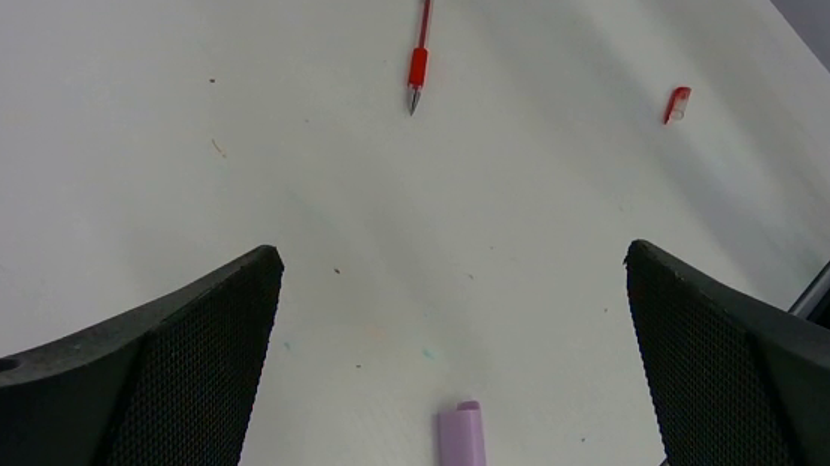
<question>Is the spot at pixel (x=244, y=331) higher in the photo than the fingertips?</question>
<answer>no</answer>
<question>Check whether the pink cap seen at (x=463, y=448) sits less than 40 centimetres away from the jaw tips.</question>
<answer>yes</answer>
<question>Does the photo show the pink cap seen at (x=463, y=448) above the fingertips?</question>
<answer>no</answer>
